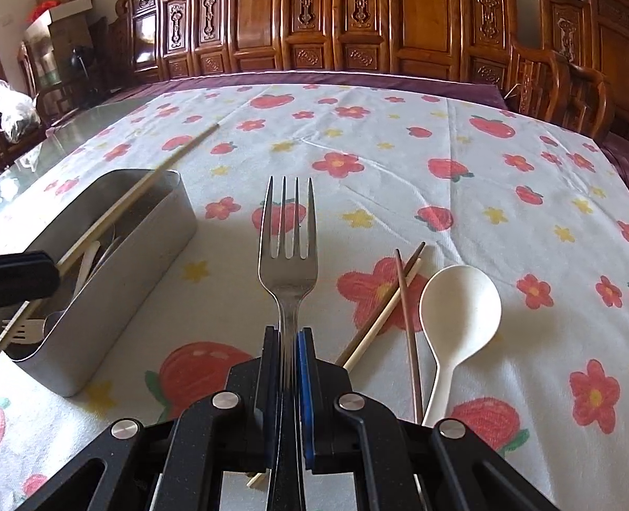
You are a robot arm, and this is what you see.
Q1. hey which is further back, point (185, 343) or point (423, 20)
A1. point (423, 20)

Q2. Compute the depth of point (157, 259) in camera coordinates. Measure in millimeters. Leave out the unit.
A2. 236

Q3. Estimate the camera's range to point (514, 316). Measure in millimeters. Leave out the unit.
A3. 199

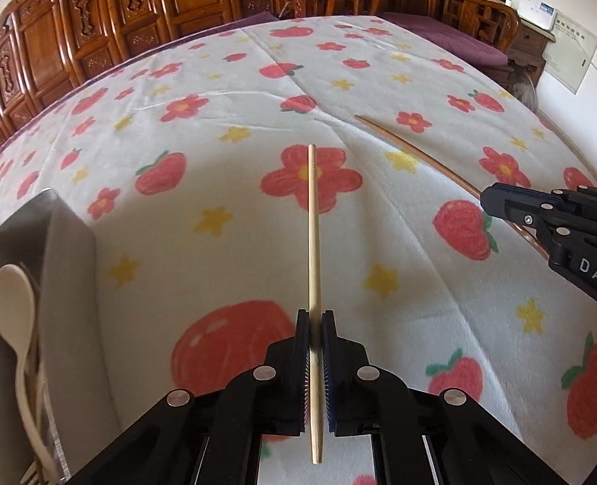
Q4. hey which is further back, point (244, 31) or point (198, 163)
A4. point (244, 31)

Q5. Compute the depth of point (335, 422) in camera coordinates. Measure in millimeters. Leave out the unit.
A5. 65

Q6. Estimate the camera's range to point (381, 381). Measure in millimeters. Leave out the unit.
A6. 73

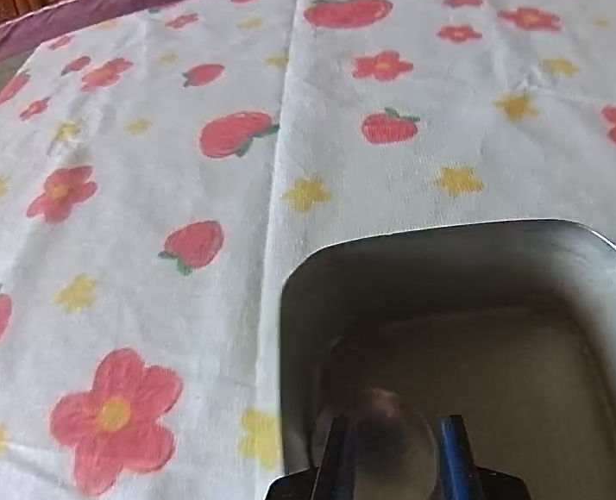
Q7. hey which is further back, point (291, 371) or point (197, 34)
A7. point (197, 34)

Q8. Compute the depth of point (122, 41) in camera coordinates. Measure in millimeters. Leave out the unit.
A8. 503

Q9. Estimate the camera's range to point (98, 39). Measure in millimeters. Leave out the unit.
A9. 528

